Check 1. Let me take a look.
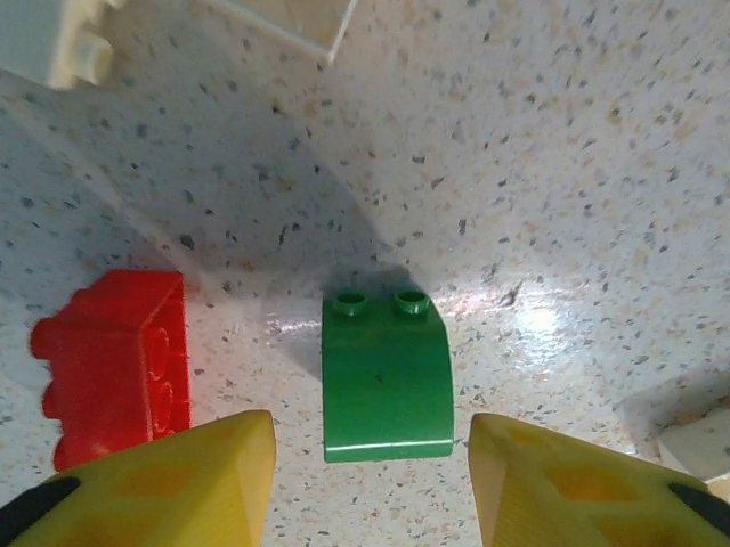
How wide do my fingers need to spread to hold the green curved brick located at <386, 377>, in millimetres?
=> 32 mm
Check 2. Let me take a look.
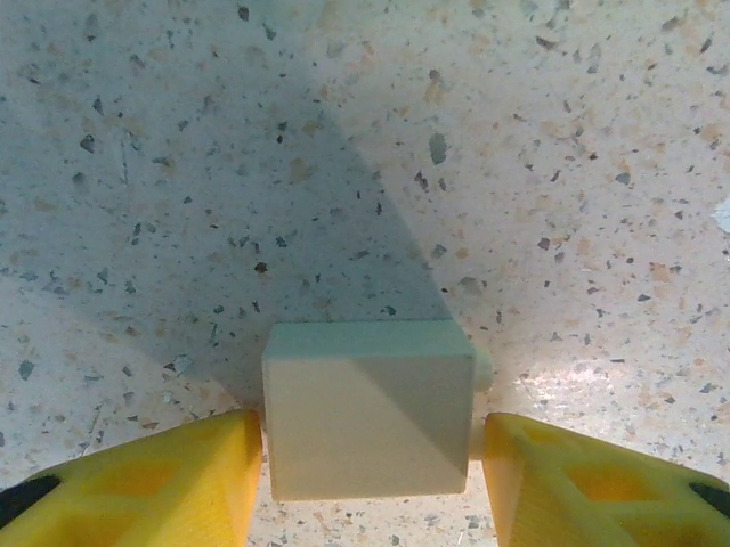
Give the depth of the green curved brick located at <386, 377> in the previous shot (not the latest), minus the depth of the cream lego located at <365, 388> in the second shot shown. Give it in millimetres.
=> 29 mm
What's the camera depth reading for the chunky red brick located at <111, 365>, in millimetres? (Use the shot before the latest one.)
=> 93 mm
